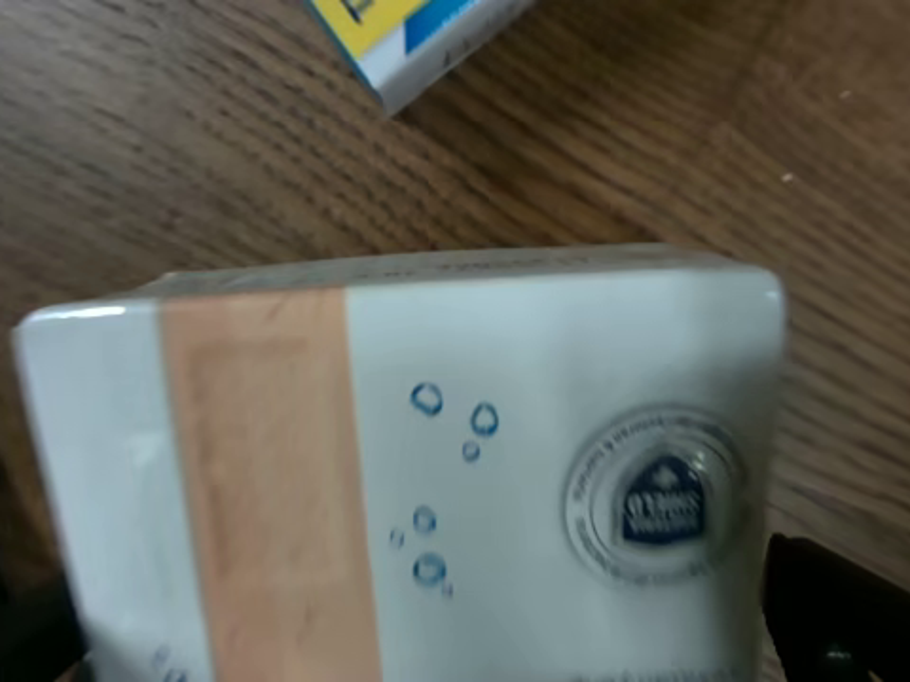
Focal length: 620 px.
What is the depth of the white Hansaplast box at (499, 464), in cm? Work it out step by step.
Physical span ≈ 7.8 cm
Edge pixels: (42, 464), (766, 464)
Span in the image = 766 − 42 = 724 px
Depth = focal length × physical span ÷ span in the image = 620 × 7.8 ÷ 724 = 6.7 cm
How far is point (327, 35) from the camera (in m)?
0.089
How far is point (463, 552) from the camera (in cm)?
6.8
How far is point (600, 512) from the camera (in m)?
0.068
